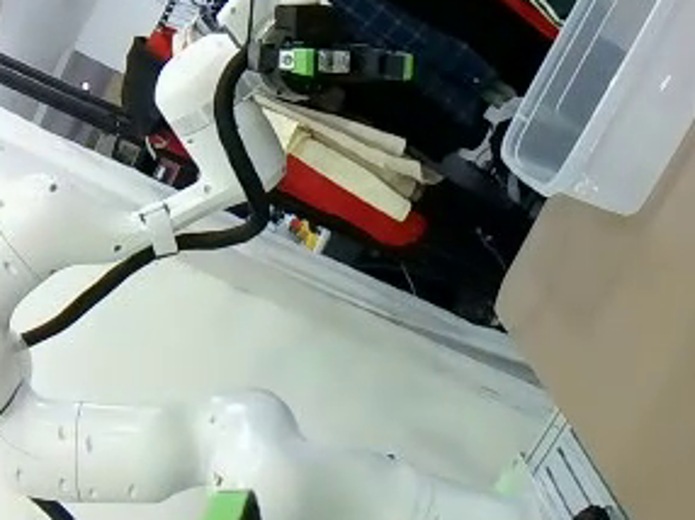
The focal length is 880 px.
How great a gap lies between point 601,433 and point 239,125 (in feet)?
1.52

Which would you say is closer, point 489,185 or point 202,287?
point 202,287

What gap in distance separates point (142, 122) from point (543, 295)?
1450 millimetres

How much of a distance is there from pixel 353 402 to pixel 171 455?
1.21 m

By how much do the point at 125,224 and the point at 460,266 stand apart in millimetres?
1646

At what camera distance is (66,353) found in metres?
2.01

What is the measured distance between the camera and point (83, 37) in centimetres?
671.1

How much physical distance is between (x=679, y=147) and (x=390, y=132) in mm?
1316

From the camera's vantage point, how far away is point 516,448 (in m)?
2.19

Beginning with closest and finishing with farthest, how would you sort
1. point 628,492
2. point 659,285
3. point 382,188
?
point 628,492, point 659,285, point 382,188

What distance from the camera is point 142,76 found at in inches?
83.17

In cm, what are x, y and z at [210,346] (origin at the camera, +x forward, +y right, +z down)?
(202.4, -32.3, 19.9)

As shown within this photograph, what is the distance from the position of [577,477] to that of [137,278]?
4.198 ft

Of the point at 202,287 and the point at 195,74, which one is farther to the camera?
the point at 202,287

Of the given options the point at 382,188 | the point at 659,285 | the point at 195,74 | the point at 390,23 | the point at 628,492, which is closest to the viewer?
the point at 628,492

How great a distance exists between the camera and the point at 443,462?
2.16 m

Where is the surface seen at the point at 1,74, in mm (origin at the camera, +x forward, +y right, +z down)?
(2159, -923, -478)

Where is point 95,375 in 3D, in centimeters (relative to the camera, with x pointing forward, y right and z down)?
(202.6, -60.4, 27.2)

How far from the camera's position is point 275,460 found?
2.952 feet

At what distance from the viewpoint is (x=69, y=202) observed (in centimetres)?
90.6

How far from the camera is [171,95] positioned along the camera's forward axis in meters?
0.89

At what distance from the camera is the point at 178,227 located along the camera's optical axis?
952 millimetres

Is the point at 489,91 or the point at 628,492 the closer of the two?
the point at 628,492
